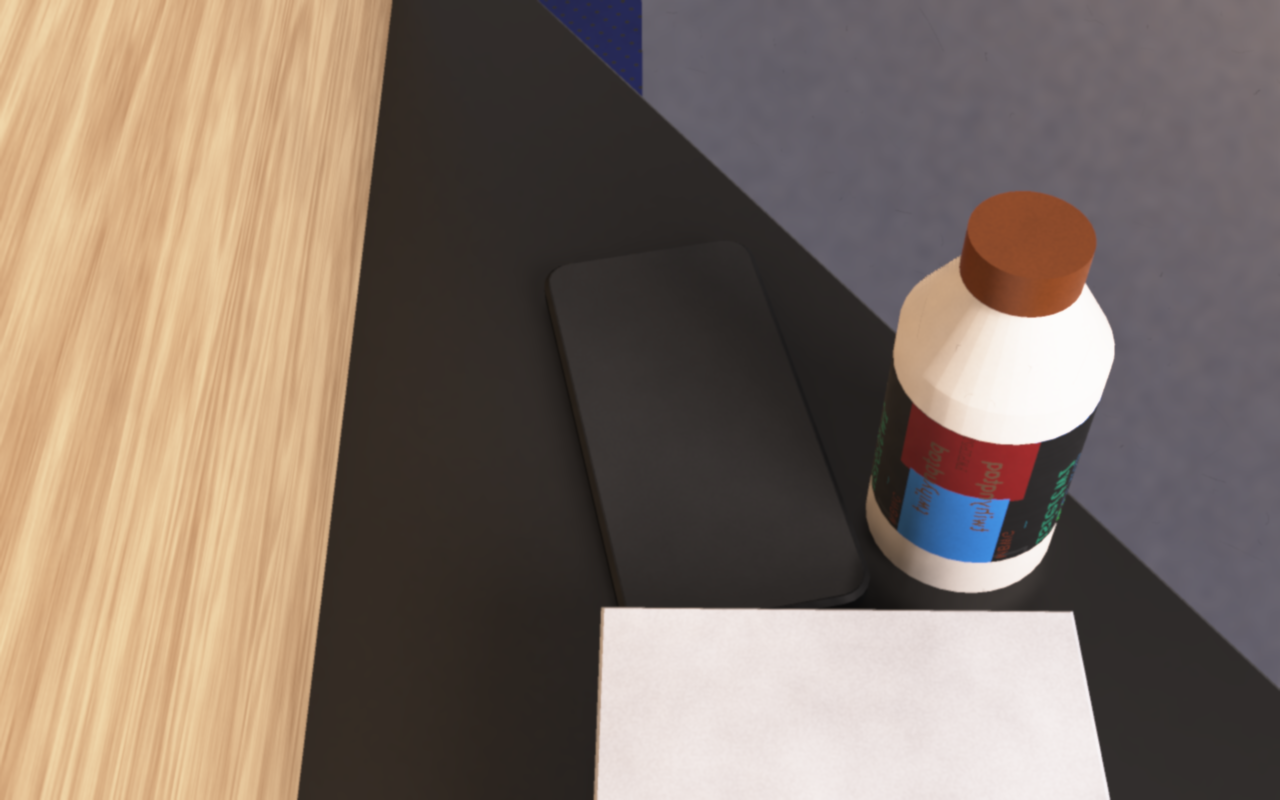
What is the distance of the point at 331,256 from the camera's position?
1.501 ft

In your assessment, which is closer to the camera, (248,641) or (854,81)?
(248,641)

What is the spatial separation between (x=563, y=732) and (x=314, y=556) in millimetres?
86

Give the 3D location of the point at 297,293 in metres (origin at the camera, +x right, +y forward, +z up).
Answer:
(-0.093, 0.407, 0.029)

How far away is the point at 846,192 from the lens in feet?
3.291

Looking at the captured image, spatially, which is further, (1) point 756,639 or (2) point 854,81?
(2) point 854,81

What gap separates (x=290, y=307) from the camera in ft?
1.303

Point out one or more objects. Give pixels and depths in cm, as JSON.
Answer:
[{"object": "bottle", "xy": [990, 398], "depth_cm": 36.3}]

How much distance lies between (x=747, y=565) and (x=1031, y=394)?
0.099 metres

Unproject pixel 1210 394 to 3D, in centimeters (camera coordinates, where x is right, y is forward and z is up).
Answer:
(30.1, 79.1, 0.3)

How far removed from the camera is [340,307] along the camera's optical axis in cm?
47.0

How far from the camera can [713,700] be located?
1.162 ft

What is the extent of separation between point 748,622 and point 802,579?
2.09 inches

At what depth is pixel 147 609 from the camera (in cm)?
27.0

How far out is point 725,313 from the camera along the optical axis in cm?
48.3

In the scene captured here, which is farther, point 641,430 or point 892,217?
point 892,217

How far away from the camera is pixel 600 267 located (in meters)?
0.497

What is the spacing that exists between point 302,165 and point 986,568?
8.68 inches
